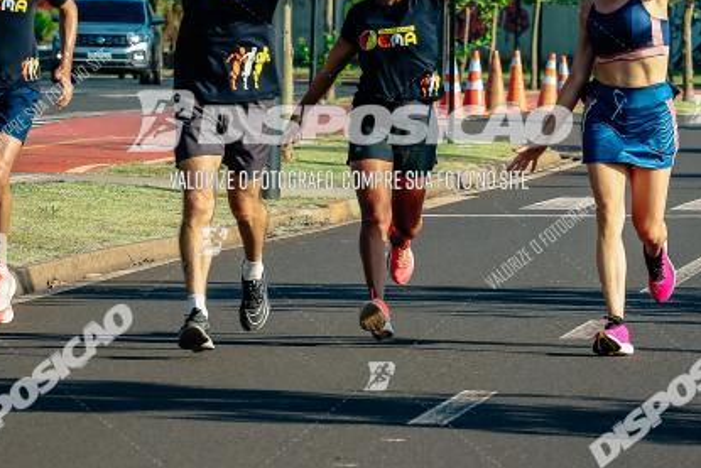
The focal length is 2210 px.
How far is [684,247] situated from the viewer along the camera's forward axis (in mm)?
16993

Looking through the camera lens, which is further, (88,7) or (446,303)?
(88,7)

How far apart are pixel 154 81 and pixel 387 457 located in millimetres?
42337

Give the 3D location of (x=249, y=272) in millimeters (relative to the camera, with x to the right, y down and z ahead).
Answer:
(-522, 200, 11387)

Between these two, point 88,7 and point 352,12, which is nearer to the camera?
point 352,12

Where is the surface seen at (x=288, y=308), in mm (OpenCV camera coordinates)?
(-369, 438, 13051)

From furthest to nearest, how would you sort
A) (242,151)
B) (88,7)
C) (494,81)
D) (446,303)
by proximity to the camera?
(88,7) > (494,81) > (446,303) > (242,151)

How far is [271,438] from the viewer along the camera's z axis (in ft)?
28.3

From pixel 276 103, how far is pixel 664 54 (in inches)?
79.7

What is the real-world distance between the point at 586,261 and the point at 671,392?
6136 millimetres

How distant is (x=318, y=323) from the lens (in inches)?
486

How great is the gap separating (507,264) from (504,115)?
1983cm

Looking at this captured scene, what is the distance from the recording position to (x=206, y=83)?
11.0 metres

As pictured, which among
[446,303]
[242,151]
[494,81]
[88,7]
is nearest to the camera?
[242,151]

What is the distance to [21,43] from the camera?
11.8 metres

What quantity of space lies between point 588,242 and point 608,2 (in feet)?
21.3

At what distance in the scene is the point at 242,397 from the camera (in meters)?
9.62

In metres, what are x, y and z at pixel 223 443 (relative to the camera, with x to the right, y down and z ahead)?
(-0.49, 0.80, 8.51)

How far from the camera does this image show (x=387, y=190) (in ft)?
38.4

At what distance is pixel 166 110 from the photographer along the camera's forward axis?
3395 centimetres

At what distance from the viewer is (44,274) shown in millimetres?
14232

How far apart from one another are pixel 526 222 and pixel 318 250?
9.86 feet

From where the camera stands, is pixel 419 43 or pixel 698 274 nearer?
pixel 419 43
